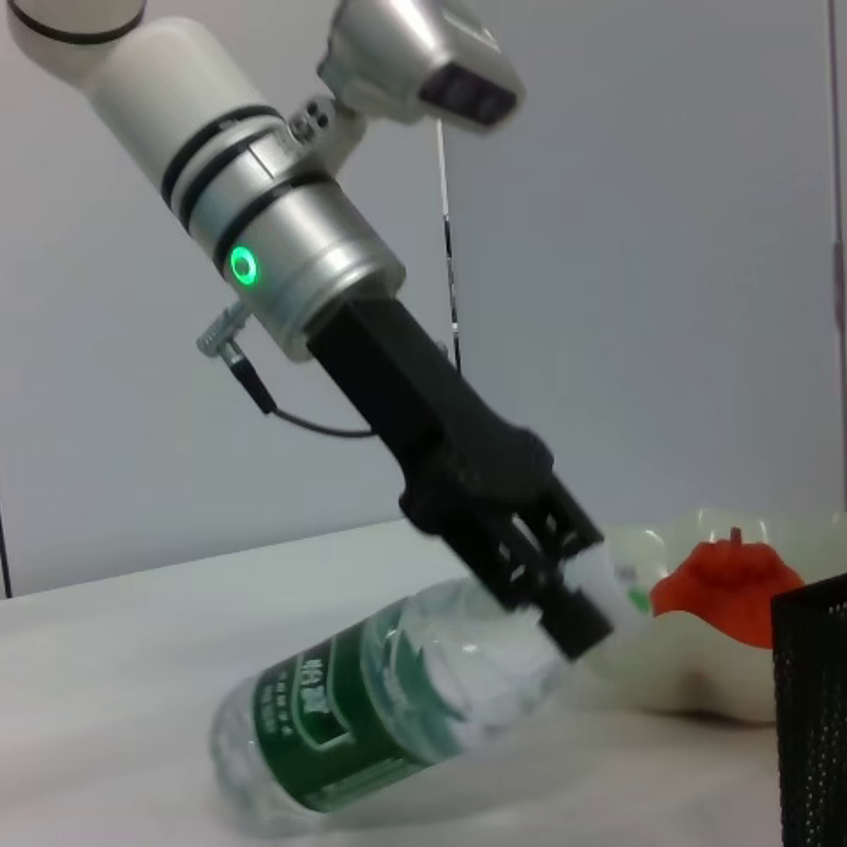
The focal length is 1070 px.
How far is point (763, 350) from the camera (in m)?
0.654
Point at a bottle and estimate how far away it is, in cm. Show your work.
Location: (443, 669)
Edge pixels: (347, 630), (417, 771)
Apparent size = sqrt((417 - 347)^2 + (771 - 630)^2) = 157 px
Physical size ≈ 5.3 cm
Depth = focal length * physical size / apparent size = 1070 * 5.3 / 157 = 36.1 cm
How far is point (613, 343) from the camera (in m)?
0.774
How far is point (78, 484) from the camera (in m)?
0.855
